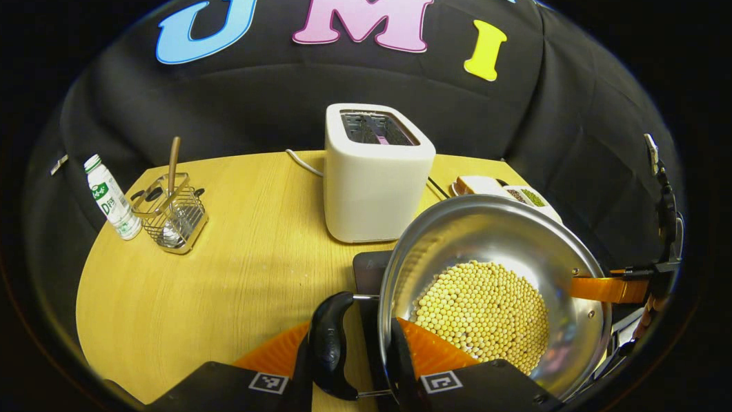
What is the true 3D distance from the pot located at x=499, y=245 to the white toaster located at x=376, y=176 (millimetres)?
172 mm
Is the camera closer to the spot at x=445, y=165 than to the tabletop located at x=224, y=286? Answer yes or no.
No
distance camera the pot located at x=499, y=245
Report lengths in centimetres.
22.7 cm
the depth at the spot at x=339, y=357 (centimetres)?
8.6 cm
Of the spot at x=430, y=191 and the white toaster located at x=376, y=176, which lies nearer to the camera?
The white toaster located at x=376, y=176
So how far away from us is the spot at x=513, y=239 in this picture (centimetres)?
22.1 cm
